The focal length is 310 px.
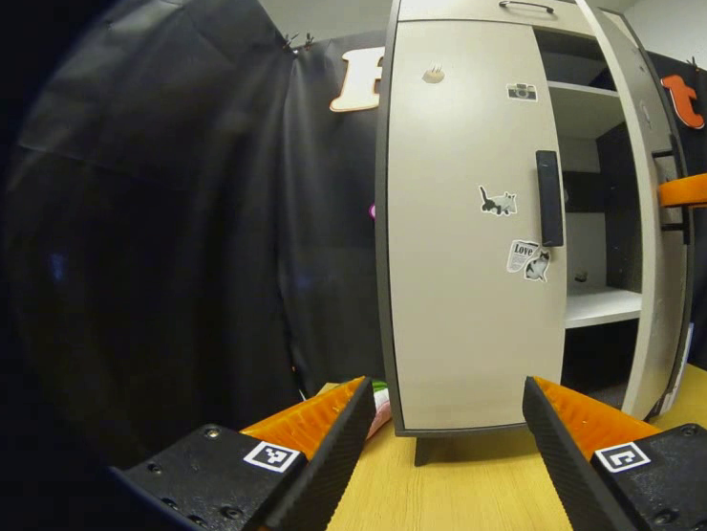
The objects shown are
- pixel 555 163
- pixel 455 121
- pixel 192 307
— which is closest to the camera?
pixel 555 163

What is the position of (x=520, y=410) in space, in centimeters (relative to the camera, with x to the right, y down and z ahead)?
(23.9, 27.0, 38.0)

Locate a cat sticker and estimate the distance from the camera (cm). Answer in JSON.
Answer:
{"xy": [498, 202], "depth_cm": 36.1}

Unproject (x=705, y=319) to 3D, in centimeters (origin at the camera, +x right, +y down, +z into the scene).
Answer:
(115.6, 25.5, 49.3)

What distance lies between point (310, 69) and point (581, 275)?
112.0 cm

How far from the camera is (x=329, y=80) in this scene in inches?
32.93

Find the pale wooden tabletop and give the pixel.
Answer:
(451, 502)

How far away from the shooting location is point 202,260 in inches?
25.76

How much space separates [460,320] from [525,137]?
311 mm

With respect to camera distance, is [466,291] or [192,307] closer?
[466,291]

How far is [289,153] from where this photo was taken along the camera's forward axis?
88.0cm

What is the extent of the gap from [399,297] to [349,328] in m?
0.51

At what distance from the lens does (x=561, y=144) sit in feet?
1.82

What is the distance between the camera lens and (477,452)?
48.8 centimetres

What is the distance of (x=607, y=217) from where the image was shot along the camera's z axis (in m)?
0.53

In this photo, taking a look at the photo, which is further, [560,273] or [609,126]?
[609,126]

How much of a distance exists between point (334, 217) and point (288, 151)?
290 mm

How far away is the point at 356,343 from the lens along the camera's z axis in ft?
2.93

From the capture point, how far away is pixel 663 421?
12.82 inches
